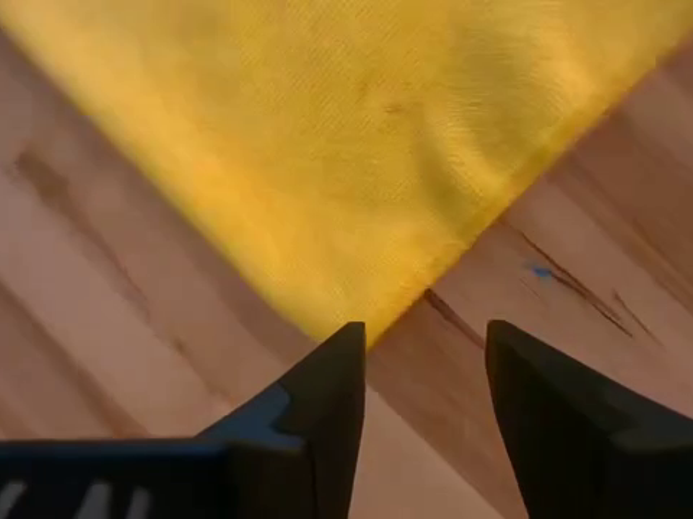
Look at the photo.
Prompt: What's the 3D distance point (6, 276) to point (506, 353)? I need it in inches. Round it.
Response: 9 in

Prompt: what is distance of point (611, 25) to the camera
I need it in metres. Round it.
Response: 0.14 m

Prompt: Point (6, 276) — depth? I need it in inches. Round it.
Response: 8 in

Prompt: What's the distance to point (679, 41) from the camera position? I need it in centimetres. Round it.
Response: 14 cm

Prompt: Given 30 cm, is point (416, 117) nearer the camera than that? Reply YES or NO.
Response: YES

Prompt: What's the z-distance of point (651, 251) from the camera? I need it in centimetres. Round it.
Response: 15 cm

